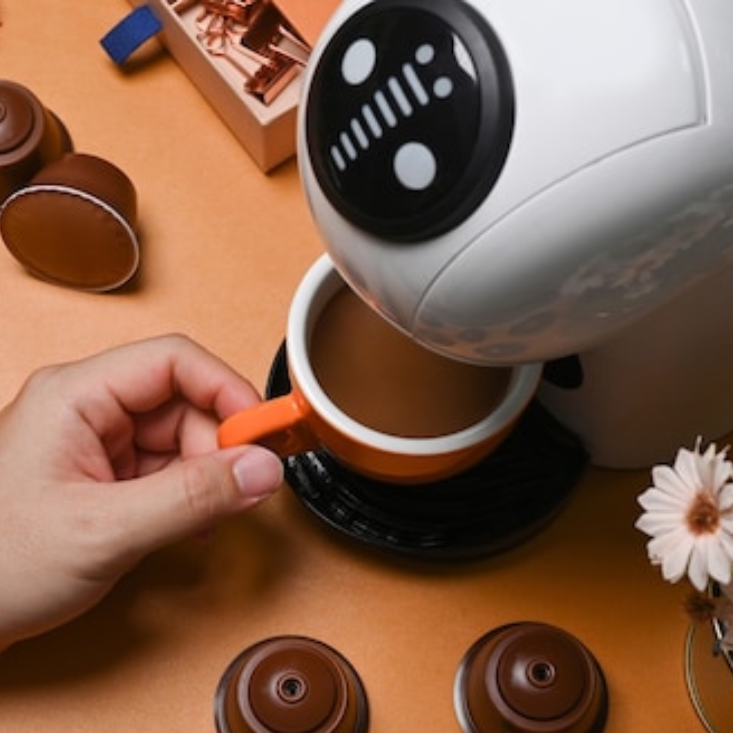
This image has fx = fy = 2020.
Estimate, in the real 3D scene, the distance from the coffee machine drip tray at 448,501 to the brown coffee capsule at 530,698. 0.08 metres
